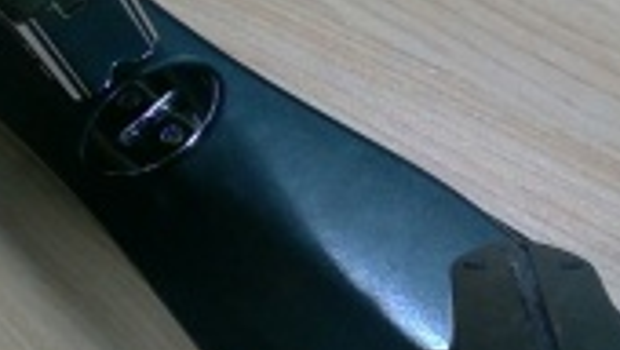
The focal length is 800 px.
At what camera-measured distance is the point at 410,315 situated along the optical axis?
0.113 m

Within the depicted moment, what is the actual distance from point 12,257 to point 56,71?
0.038 m

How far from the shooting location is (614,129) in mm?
144

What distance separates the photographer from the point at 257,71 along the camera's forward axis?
0.585 ft

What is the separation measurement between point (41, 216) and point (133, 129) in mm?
30

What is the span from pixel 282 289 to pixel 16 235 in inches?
2.74

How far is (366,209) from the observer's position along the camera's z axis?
0.431ft

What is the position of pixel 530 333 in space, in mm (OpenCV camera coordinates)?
(19, 14, 66)

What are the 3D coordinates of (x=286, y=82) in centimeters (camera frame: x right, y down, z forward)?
(-0.4, -1.9, 17.4)

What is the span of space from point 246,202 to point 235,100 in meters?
0.025

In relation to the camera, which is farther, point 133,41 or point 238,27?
point 238,27

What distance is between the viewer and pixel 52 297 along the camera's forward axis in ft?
0.518

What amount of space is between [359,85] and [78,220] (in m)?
0.062

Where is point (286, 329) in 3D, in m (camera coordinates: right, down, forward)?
(-0.003, 0.024, 0.122)

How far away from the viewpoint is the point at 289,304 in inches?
4.86

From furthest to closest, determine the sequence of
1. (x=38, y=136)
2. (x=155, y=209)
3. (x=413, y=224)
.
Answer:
1. (x=38, y=136)
2. (x=155, y=209)
3. (x=413, y=224)

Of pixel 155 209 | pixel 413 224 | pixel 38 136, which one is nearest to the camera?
pixel 413 224

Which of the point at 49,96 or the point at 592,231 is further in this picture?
the point at 49,96

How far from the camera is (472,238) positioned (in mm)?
123

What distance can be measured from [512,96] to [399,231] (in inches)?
1.81

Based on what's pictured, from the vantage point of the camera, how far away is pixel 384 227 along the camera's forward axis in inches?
5.01

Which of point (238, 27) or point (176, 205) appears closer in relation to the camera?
point (176, 205)

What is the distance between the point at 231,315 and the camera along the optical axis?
133 millimetres
